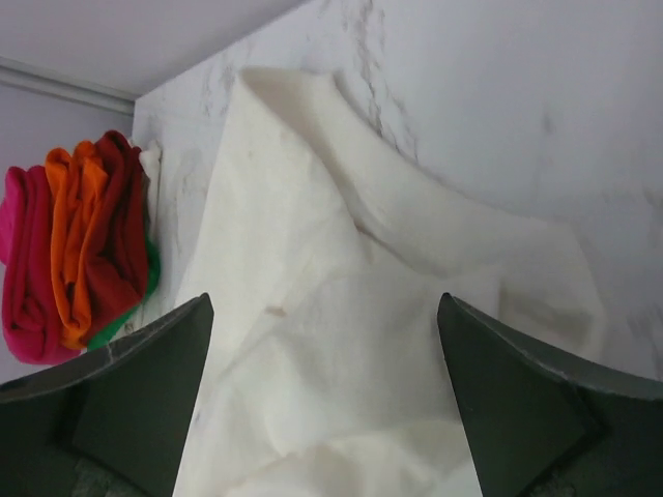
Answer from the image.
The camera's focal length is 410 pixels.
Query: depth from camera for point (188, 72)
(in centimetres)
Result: The distance between the lens and point (188, 72) is 41.0 centimetres.
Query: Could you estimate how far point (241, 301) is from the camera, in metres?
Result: Point (241, 301) has a depth from the camera of 0.257 metres.
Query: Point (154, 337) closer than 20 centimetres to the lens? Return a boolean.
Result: true
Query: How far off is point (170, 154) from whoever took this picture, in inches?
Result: From the lens, point (170, 154) is about 17.1 inches away.
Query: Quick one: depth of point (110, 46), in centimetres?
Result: The distance between the lens and point (110, 46) is 39.3 centimetres.
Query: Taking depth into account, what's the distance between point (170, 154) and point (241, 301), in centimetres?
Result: The estimated distance from point (241, 301) to point (170, 154) is 25.3 centimetres.
